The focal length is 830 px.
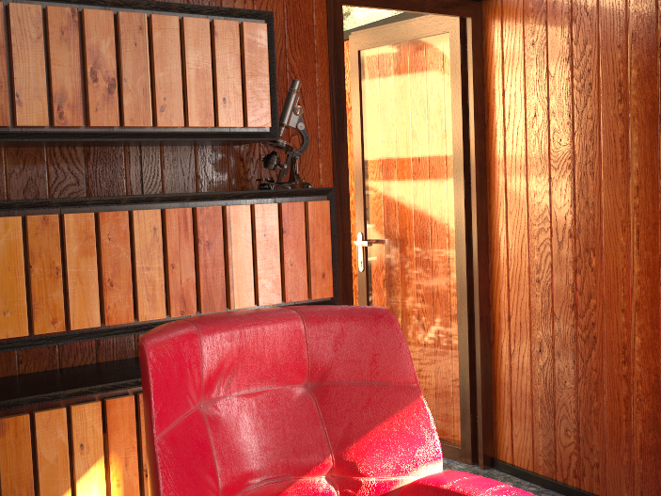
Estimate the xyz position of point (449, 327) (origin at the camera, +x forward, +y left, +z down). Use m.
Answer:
(3.58, -0.51, 0.34)

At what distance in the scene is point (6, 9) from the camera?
213cm

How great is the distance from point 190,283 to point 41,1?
0.86 m

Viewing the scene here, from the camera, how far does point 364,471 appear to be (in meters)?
1.68

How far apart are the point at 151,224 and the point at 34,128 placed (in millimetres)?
400

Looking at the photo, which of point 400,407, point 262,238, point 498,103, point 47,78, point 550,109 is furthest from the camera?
point 498,103

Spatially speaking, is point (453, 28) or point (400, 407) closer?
point (400, 407)

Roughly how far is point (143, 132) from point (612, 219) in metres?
1.63

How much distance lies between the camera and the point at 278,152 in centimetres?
291

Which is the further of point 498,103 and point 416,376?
point 498,103

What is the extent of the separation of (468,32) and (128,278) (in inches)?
71.2

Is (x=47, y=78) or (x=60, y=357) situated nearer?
(x=47, y=78)

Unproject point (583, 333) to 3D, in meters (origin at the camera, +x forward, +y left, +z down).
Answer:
(3.06, -0.93, 0.31)

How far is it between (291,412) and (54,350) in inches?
43.1

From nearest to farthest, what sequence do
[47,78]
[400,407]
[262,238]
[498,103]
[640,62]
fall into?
1. [400,407]
2. [47,78]
3. [262,238]
4. [640,62]
5. [498,103]

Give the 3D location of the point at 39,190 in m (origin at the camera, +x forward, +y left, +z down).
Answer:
(2.48, 0.86, -0.17)

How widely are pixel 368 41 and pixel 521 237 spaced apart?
1.18 metres

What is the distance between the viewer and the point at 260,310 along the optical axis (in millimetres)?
1776

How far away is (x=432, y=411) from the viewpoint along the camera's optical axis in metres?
3.70

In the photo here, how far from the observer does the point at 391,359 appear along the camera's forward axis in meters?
1.71

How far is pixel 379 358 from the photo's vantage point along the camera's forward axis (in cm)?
172

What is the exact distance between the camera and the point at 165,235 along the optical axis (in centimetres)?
237

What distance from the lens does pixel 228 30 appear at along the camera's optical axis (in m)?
2.44
